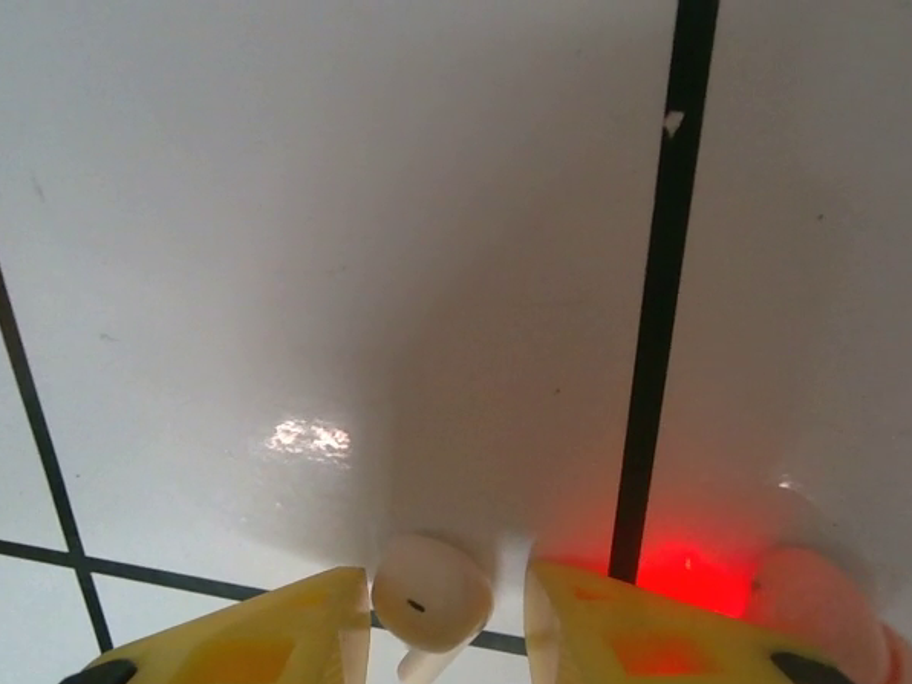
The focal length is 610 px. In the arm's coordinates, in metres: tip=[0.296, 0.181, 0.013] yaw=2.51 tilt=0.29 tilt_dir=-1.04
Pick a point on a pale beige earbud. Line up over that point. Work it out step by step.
Pale beige earbud: pixel (433, 592)
Going straight down, the gripper lands at: (446, 596)
Error right in the image ≈ -0.001 m
Error up in the image ≈ 0.006 m
Image right, in the arm's axes = (cos(yaw), sin(yaw)) = (cos(2.51), sin(2.51)) = (-0.807, 0.590)
Image up, in the arm's axes = (-sin(yaw), cos(yaw)) = (-0.590, -0.807)
Move = error right * image right + error up * image up = -0.001 * (-0.807, 0.590) + 0.006 * (-0.590, -0.807) = (-0.003, -0.005) m
New position = tip + move = (0.296, 0.181) + (-0.003, -0.005) = (0.293, 0.176) m
Length of the move = sqrt((-0.003)^2 + (-0.005)^2) = 0.006 m
Lined up to begin with (within 0.02 m)? 0.006 < 0.02, so yes
